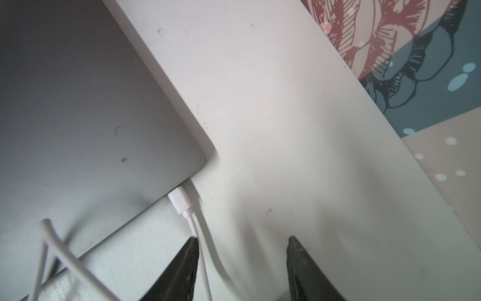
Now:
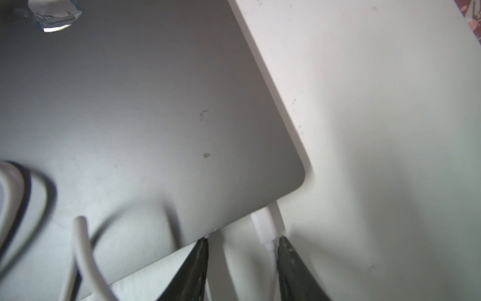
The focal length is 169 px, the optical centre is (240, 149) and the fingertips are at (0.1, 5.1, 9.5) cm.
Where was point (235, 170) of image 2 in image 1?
[150, 165]
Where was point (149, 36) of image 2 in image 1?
[63, 78]
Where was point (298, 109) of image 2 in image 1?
[202, 111]
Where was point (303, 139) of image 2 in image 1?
[208, 132]
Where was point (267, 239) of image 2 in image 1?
[183, 209]
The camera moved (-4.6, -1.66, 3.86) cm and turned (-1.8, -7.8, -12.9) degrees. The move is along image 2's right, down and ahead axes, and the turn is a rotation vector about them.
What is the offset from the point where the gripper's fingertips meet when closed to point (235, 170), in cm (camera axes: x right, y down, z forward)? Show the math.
Match in image 1: (150, 165)
Lens distortion: small
With the camera's turn undone = (150, 165) rotated by (1.8, 7.8, 12.9) degrees = (177, 142)
Shift in x = 177 - 235 = -58 px
Pixels from centre = 177 - 240 = -63 px
Depth = (focal length * move right - pixels from centre * move ahead) / shift = (169 * (-4.6) - (-63) * 3.86) / (-58) = (-777.4 - (-243.18)) / (-58) = -534.22 / (-58) = 9.2 cm
Right of the camera = (x - centre x) * depth / focal length = (235 - 240) * 9.2 / 169 = -0.3 cm
Down from the camera = (y - centre y) * depth / focal length = (170 - 149) * 9.2 / 169 = 1.1 cm
From the fingertips = (right, down, depth) - fingertips = (-0.3, 1.1, 9.2) - (0.1, 5.1, 9.5) = (-0.4, -4.0, -0.3) cm
Between the fingers? no
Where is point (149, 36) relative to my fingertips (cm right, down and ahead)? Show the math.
Match in image 1: (63, 78)
Lens distortion: small
With the camera's turn undone = (63, 78) rotated by (1.8, 7.8, 12.9) degrees = (121, 48)
Shift in x = 121 - 149 = -28 px
Pixels from centre = 121 - 240 = -119 px
Depth = (focal length * move right - pixels from centre * move ahead) / shift = (169 * (-4.6) - (-119) * 3.86) / (-28) = (-777.4 - (-459.34)) / (-28) = -318.06 / (-28) = 11.4 cm
Right of the camera ~ -6.1 cm
Down from the camera ~ -7.1 cm
From the fingertips = (right, down, depth) - fingertips = (-6.1, -7.1, 11.4) - (0.1, 5.1, 9.5) = (-6.2, -12.2, 1.9) cm
Between the fingers? no
